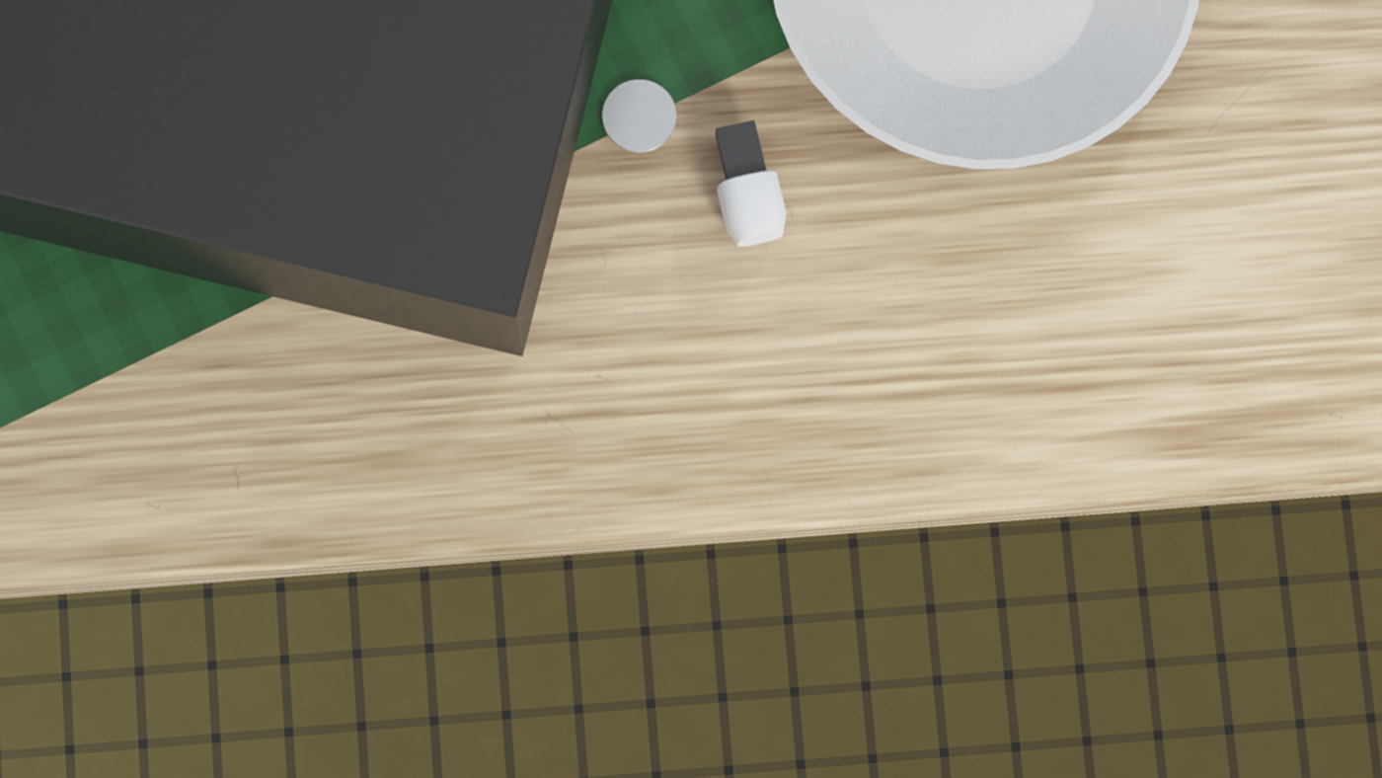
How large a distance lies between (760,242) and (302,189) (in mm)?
158

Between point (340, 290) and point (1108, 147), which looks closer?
point (340, 290)

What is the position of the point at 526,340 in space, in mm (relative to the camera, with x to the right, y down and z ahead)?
(-53, -16, 903)

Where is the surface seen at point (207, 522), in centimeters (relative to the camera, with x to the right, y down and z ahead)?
(-15.5, 4.3, 89.3)

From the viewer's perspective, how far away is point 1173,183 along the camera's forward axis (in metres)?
0.92

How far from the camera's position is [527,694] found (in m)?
1.59

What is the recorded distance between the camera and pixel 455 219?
837 mm

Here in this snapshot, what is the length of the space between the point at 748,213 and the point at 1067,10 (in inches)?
5.14

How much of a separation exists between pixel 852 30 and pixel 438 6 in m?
0.15

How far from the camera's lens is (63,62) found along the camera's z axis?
0.84 meters

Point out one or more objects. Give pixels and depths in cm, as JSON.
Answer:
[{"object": "coin", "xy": [639, 116], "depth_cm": 91.6}]

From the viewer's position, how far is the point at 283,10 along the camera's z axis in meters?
0.85

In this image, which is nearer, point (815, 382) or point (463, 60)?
point (463, 60)

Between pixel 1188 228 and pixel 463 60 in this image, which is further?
pixel 1188 228

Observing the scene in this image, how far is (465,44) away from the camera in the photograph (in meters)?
0.85

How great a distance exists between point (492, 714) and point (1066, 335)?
0.74 metres

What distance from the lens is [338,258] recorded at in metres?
0.83

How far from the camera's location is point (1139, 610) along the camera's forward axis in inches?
63.31
